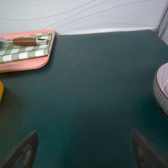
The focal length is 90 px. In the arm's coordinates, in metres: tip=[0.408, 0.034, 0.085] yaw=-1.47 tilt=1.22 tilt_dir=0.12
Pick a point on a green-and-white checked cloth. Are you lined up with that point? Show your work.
Green-and-white checked cloth: pixel (7, 54)
Going straight down, the gripper lands at: (85, 151)
Offset right in the image ≈ -0.261 m
Offset up in the image ≈ 0.256 m
Image right, in the arm's axes = (cos(yaw), sin(yaw)) = (cos(-1.47), sin(-1.47)) = (0.101, -0.995)
Image up, in the arm's axes = (-sin(yaw), cos(yaw)) = (0.995, 0.101)
Move = offset right × image right + offset up × image up = -0.261 × (0.101, -0.995) + 0.256 × (0.995, 0.101) = (0.228, 0.286) m
New position = tip + move = (0.408, 0.034) + (0.228, 0.286) = (0.636, 0.320) m
Distance to move = √(0.228² + 0.286²) = 0.366 m
Lined up (within 0.02 m)? 0.366 ≥ 0.02, so no
